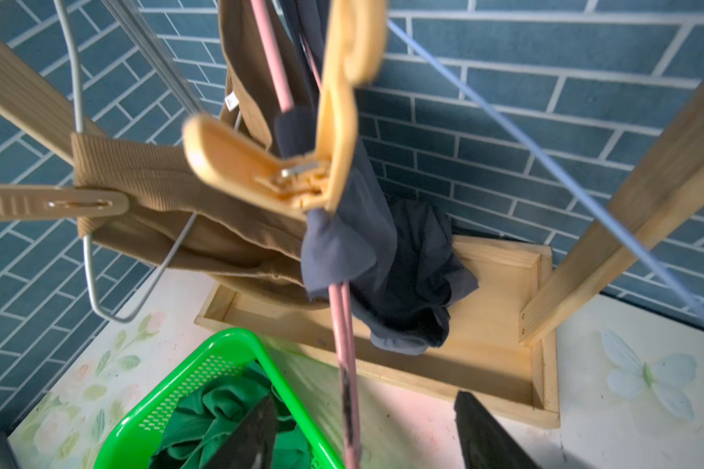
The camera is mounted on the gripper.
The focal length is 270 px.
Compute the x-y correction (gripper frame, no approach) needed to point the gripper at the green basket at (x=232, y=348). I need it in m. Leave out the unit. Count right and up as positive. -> [-0.201, -0.231]
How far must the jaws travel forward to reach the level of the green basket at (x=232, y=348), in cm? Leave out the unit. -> 25.4
